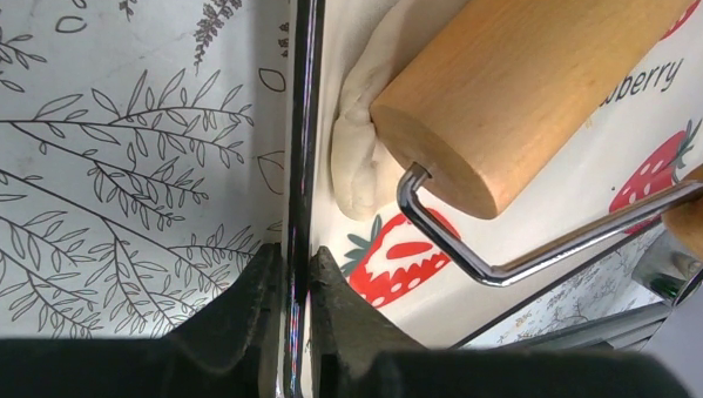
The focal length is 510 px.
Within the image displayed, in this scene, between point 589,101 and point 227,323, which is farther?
point 589,101

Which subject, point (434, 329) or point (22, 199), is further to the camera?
point (434, 329)

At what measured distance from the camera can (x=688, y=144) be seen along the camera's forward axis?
33.3 cm

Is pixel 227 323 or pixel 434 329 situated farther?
pixel 434 329

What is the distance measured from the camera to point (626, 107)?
246 millimetres

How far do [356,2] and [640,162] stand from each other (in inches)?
9.51

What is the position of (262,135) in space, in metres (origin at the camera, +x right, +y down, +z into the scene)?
(-0.023, -0.016, 0.125)

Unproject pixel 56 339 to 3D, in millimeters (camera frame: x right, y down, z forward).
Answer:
(-20, 10, 33)

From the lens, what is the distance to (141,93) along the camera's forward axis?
0.325 feet

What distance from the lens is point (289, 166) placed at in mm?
125

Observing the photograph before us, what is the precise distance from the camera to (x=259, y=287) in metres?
0.101

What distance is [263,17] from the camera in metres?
0.108

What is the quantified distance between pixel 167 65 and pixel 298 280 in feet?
0.172

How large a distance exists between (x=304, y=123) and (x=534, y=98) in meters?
0.052

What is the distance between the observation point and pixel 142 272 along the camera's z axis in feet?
0.406

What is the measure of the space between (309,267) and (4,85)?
0.071 metres

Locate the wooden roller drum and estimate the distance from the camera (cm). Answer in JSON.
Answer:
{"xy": [562, 28], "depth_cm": 11.8}

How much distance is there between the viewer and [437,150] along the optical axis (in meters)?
0.121
